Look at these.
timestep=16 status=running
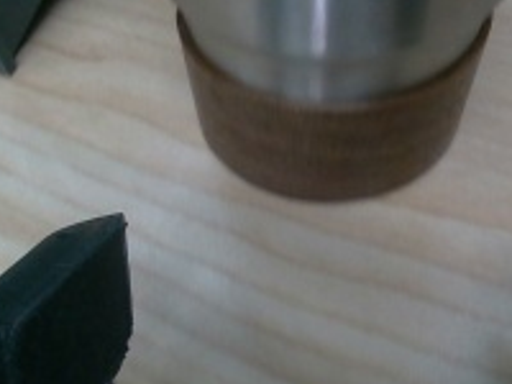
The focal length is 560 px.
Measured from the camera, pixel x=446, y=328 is 111 mm away.
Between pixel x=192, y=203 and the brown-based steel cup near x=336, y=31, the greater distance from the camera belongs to pixel x=192, y=203.
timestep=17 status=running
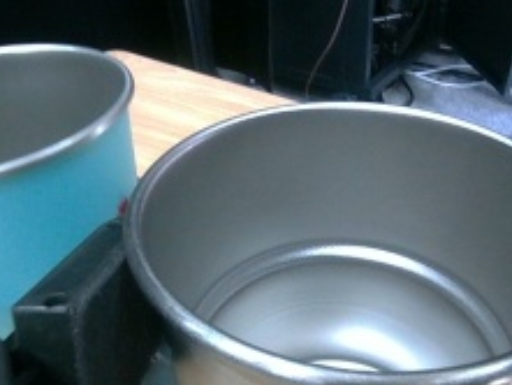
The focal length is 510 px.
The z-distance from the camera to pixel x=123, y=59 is 616 mm.
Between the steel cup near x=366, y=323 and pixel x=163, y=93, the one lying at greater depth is pixel x=163, y=93.
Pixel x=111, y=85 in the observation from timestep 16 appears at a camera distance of 160 mm.
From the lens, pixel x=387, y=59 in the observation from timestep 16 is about 97 mm away.
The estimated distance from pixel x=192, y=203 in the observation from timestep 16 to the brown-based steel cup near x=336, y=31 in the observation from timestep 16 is 59 mm.
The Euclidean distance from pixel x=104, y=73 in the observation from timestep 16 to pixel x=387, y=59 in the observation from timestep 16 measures 94 mm.
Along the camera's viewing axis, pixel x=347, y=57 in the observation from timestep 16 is 96 mm out.
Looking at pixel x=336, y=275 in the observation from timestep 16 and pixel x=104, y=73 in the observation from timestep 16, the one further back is pixel x=104, y=73 in the observation from timestep 16.
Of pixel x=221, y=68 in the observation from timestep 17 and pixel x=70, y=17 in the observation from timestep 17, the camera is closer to pixel x=70, y=17 in the observation from timestep 17.
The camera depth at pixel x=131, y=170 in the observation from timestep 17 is 170 mm.
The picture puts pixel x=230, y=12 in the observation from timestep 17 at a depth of 1602 mm.
